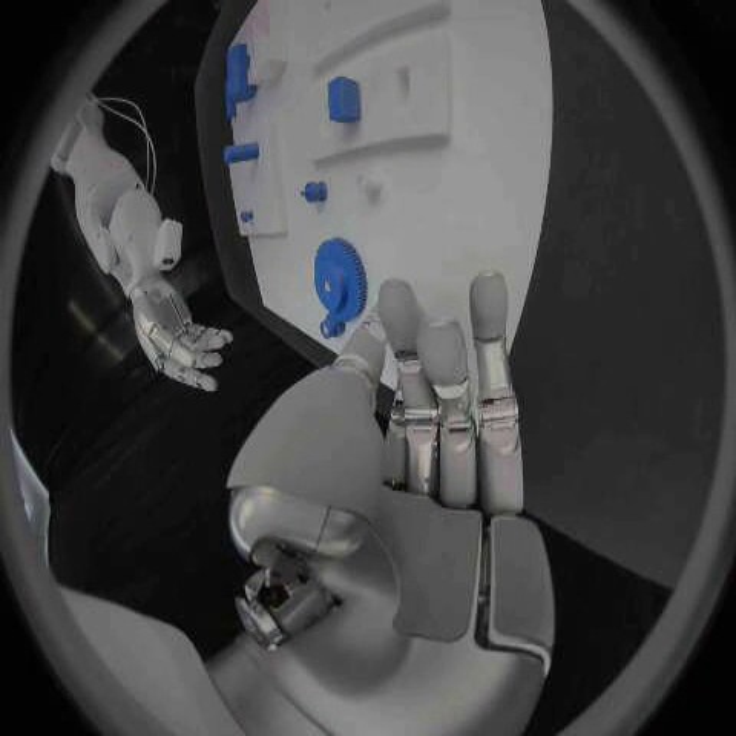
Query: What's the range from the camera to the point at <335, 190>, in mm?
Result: about 146 mm
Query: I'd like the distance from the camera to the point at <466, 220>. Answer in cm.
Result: about 9.9 cm
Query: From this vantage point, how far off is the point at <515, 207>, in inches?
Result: about 3.1 in
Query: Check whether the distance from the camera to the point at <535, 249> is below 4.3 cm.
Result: no
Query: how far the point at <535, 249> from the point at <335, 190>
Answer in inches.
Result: about 5.8 in
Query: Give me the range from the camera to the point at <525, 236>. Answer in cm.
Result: about 8.2 cm
